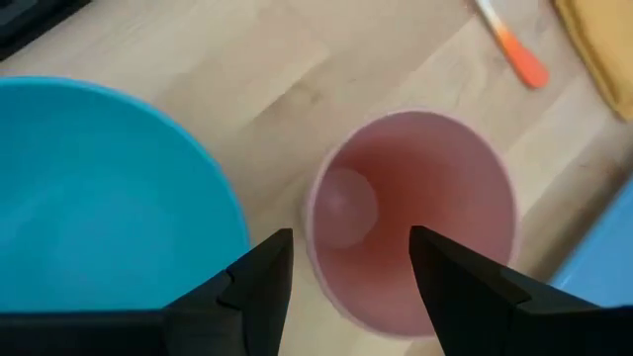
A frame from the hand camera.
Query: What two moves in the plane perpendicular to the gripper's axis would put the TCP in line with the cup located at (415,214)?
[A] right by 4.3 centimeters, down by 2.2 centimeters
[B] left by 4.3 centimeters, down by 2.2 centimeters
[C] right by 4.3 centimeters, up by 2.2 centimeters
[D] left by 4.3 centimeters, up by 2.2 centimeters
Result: [A]
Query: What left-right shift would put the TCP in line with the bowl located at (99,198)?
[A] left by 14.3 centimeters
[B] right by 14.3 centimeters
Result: [A]
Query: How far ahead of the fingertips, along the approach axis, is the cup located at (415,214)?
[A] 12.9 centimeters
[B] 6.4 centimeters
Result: [B]
